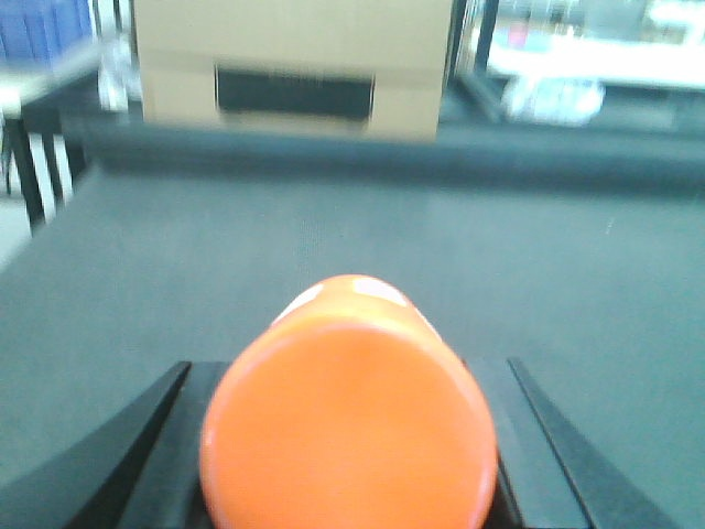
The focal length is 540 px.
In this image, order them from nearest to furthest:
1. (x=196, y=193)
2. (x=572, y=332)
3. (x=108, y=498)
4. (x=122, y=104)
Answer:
(x=108, y=498)
(x=572, y=332)
(x=196, y=193)
(x=122, y=104)

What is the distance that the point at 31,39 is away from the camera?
3.978 ft

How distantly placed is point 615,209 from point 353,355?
89.9 cm

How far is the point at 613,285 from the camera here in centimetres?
67.5

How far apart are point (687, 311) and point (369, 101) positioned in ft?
1.64

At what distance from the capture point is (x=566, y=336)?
1.910 ft

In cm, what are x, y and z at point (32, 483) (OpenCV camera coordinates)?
(-3.9, 3.1, 7.0)

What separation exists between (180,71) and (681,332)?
71.7 centimetres

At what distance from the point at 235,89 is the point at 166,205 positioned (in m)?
0.20

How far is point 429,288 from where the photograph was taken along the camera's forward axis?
651 mm

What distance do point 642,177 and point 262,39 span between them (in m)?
0.64

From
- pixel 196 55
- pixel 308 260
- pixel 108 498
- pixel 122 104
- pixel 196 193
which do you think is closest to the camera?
pixel 108 498

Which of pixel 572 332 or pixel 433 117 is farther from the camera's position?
pixel 433 117

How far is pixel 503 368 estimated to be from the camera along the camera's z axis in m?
0.10

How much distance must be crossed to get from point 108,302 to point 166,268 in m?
0.08

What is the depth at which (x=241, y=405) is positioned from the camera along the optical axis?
81 millimetres

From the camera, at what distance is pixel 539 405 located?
0.310ft

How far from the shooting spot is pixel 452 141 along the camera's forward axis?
2.862 ft

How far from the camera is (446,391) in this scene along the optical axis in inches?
3.18

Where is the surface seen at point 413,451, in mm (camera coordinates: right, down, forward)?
(11, 31, 79)

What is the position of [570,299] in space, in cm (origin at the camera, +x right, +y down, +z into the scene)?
(27.1, 6.9, 64.4)

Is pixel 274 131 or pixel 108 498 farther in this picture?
pixel 274 131

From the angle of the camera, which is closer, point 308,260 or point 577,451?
point 577,451
